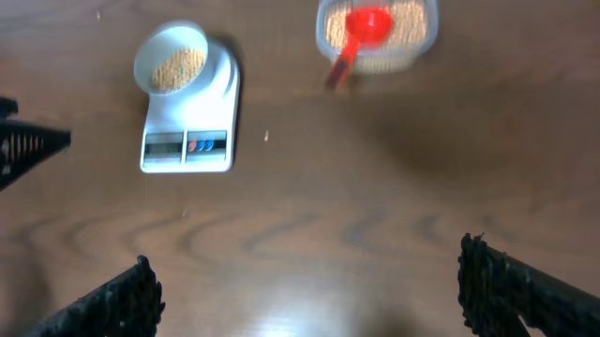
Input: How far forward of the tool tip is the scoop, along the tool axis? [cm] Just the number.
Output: 39.3
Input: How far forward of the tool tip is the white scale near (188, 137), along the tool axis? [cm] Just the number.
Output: 37.5
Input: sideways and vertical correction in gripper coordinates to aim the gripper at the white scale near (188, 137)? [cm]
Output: 17.1 left and 8.3 down
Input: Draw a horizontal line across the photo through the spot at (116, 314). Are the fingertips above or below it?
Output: above
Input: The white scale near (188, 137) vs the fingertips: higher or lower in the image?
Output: higher
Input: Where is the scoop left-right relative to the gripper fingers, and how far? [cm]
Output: 9.8 right
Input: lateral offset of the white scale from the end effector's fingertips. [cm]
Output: 17.1 left
